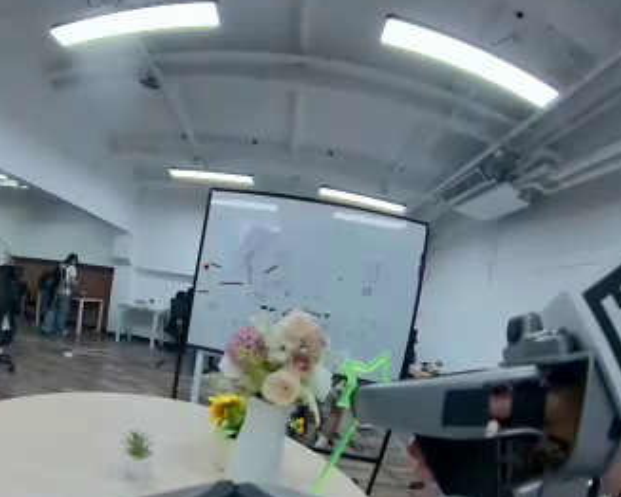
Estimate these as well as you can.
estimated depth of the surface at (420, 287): 5 feet.
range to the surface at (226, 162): 14 feet.
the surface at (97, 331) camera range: 12 feet.
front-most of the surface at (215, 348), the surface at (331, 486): The surface at (331, 486).
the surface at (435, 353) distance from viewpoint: 14 feet.
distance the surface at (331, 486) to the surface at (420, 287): 4 feet.
